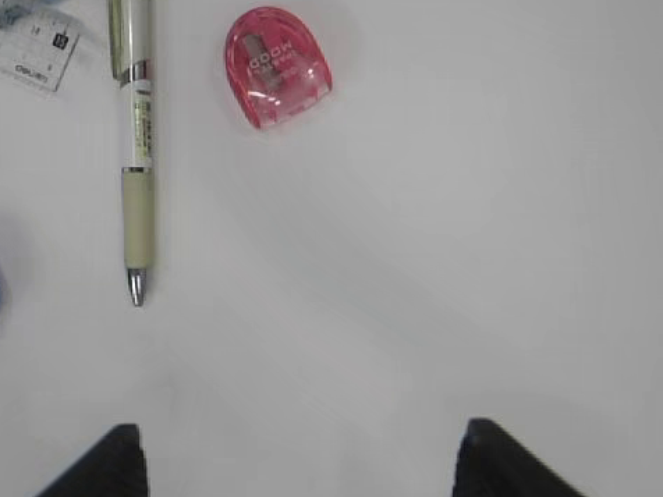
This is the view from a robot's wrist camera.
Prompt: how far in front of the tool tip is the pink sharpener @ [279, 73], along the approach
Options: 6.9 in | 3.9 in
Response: 6.9 in

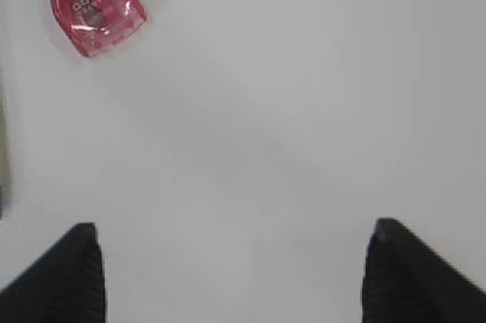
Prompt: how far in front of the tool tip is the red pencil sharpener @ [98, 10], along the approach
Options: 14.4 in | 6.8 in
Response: 6.8 in

